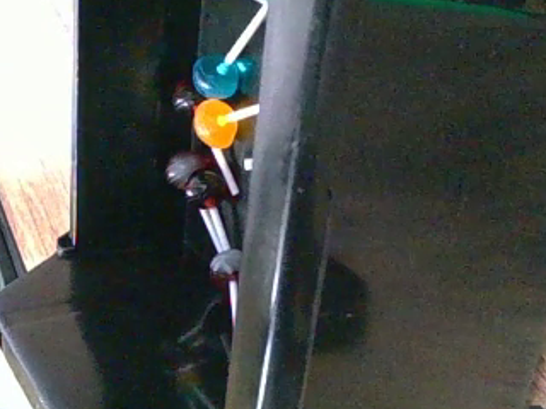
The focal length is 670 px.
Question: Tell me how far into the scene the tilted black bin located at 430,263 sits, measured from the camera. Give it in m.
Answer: around 0.102m

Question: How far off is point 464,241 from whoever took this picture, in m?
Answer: around 0.105m

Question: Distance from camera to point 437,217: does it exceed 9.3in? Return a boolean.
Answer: false

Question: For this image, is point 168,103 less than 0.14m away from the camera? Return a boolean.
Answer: false

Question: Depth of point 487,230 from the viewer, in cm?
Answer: around 10.7cm

